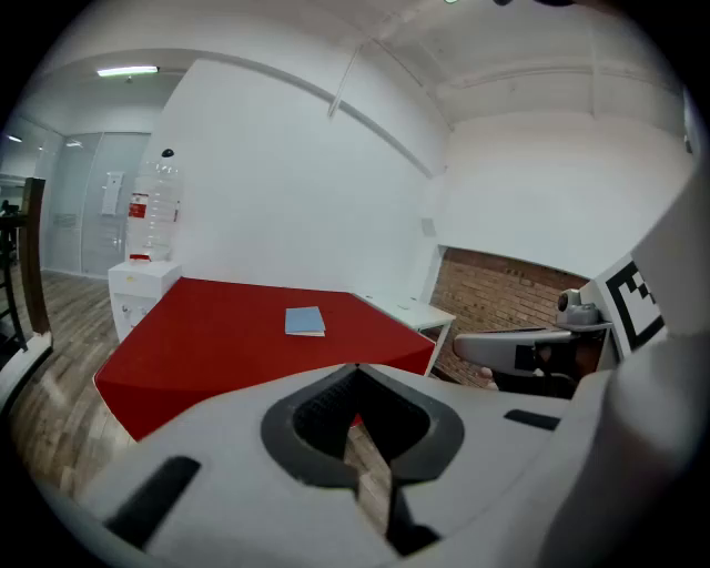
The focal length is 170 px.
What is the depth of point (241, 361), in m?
0.37
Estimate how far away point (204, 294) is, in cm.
62.6
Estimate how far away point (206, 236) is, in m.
0.73
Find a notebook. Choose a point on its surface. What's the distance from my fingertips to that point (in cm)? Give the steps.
Where the fingertips would meet: pixel (367, 360), depth ≈ 11.0 cm
Notebook: pixel (306, 321), depth ≈ 66.8 cm
Forward = object depth − fingertip depth = 66.8 − 11.0 = 55.8 cm
Right of the fingertips ≈ -21.1 cm
Down from the fingertips ≈ 10.1 cm
Straight-line distance = √(forward² + right² + down²) = √(55.8² + (-21.1)² + 10.1²) = 60.5 cm
